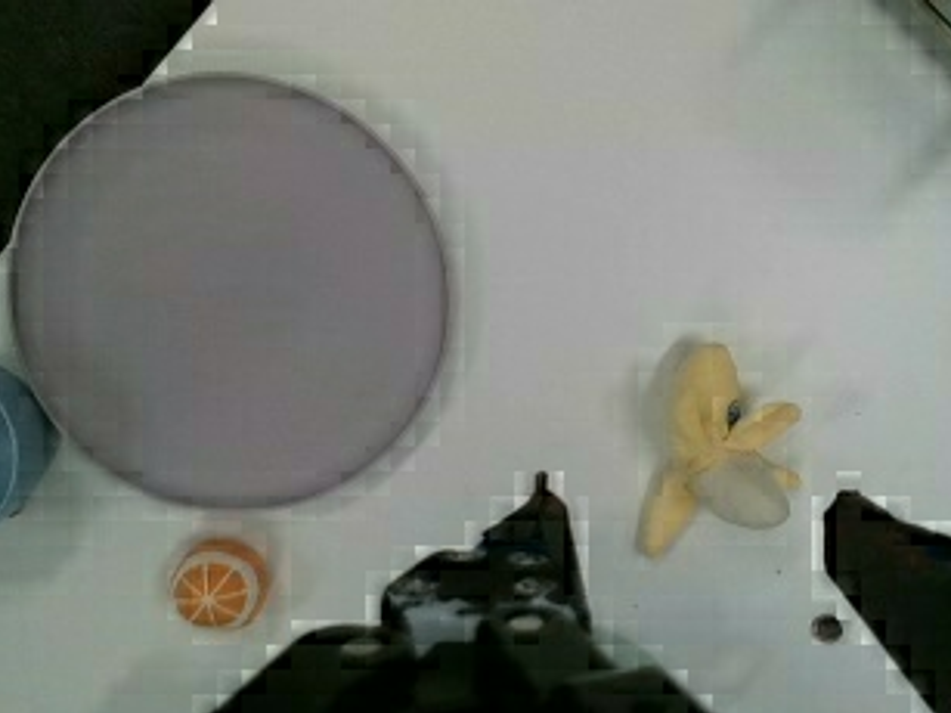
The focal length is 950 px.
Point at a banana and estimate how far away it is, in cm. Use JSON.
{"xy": [704, 438], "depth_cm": 54.7}
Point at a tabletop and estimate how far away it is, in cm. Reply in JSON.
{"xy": [806, 199], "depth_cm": 57.2}
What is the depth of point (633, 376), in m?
0.558
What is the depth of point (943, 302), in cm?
56.7
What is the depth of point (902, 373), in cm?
56.4
